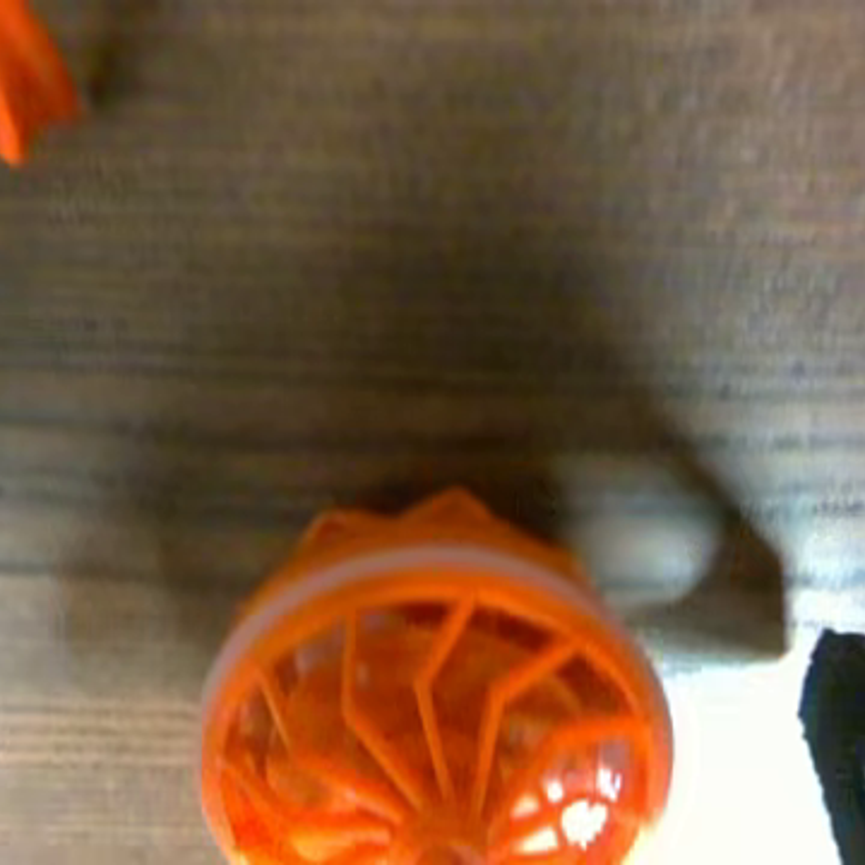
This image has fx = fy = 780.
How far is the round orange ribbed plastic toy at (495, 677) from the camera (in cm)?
8.4
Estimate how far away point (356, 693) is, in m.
0.08
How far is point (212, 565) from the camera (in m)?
0.10
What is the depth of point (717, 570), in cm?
10.3
